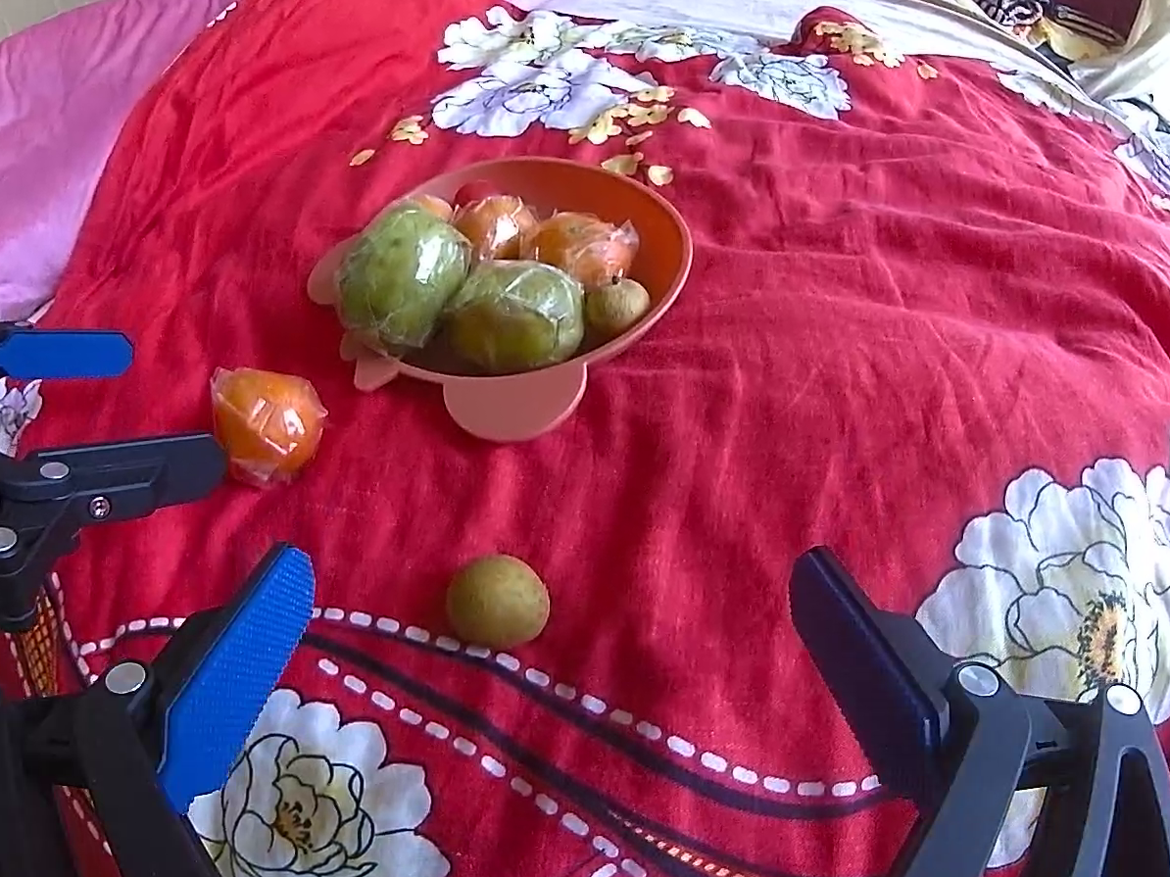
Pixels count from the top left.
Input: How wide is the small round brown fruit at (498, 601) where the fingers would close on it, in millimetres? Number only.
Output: 28
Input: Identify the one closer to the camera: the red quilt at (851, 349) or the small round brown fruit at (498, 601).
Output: small round brown fruit
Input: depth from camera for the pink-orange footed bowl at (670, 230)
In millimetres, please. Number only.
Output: 231
